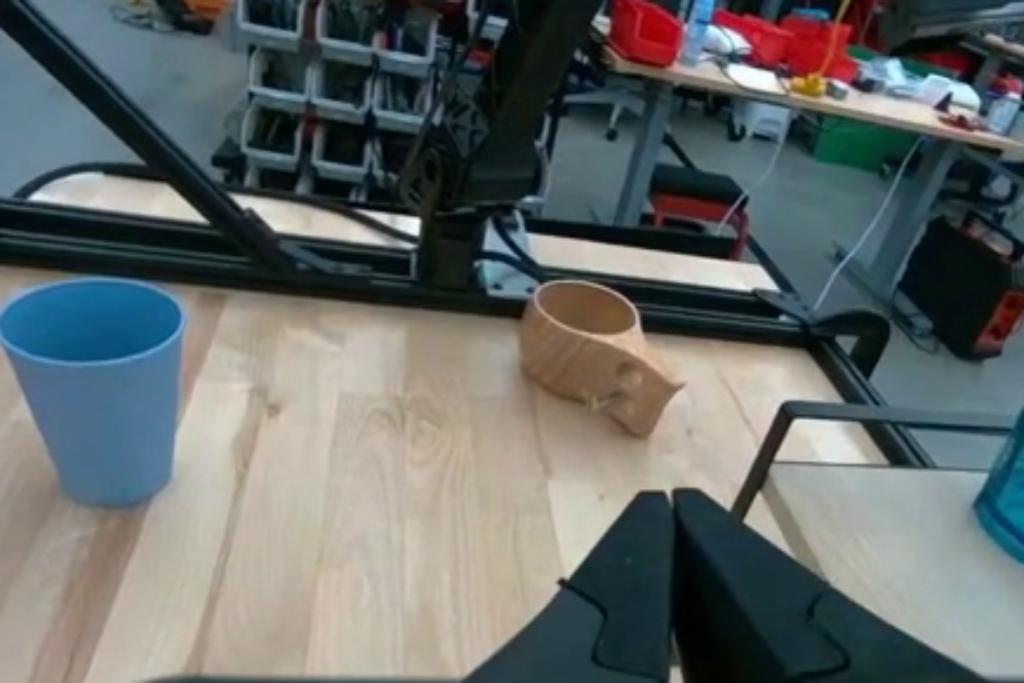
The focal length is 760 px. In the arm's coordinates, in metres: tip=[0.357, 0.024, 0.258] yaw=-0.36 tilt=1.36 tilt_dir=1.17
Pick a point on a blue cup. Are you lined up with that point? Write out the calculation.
Blue cup: at (88, 330)
Going straight down, the gripper lands: below the picture
Offset right in the picture ≈ -0.253 m
Offset up in the picture ≈ 0.275 m
Picture right, in the arm's axes = (cos(yaw), sin(yaw)) = (cos(-0.36), sin(-0.36)) = (0.936, -0.352)
Picture up, in the arm's axes = (-sin(yaw), cos(yaw)) = (0.352, 0.936)
Move = offset right * picture right + offset up * picture up = -0.253 * (0.936, -0.352) + 0.275 * (0.352, 0.936) = (-0.140, 0.346) m
New position = tip + move = (0.357, 0.024) + (-0.140, 0.346) = (0.217, 0.370) m
Distance to move = sqrt((-0.140)^2 + 0.346^2) = 0.373 m
Lined up (within 0.02 m)? 0.373 >= 0.02, so no
